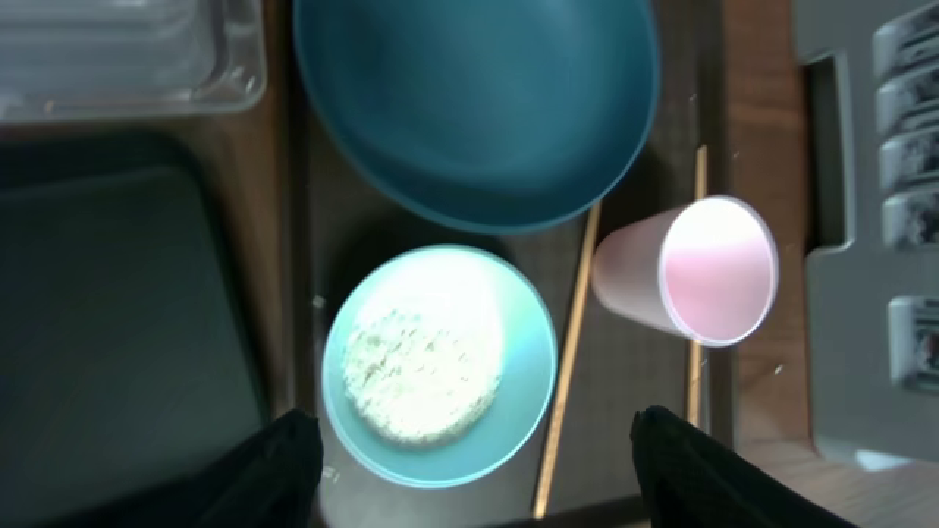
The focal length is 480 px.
How far must the jaws travel forward to reach the level of the pink cup at pixel [685, 266], in centimeters? Digits only. 19.8
Does the end effector have to travel left to line up with the pink cup at pixel [685, 266]? (Y/N) N
